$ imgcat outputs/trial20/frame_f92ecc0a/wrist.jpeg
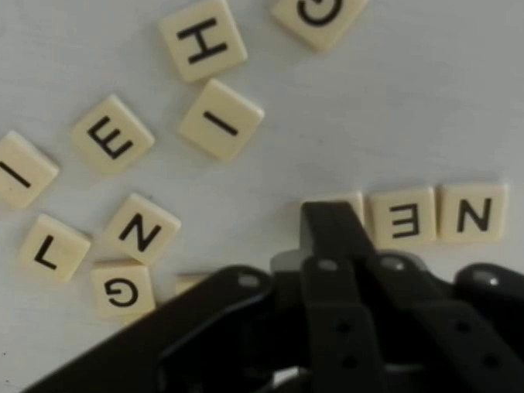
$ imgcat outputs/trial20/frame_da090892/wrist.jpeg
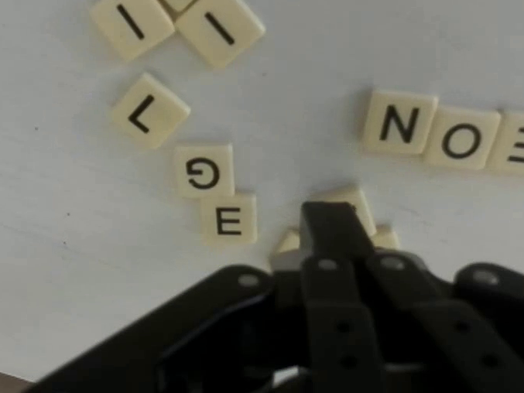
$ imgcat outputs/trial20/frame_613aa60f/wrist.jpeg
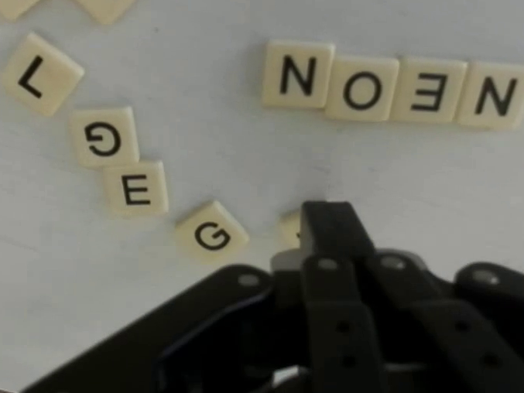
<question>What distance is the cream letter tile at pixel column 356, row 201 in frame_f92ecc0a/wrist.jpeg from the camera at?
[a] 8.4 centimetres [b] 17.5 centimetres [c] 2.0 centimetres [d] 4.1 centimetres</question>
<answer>[b]</answer>
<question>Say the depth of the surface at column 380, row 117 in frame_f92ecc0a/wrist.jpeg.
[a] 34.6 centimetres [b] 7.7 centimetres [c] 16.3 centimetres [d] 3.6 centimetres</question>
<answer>[c]</answer>
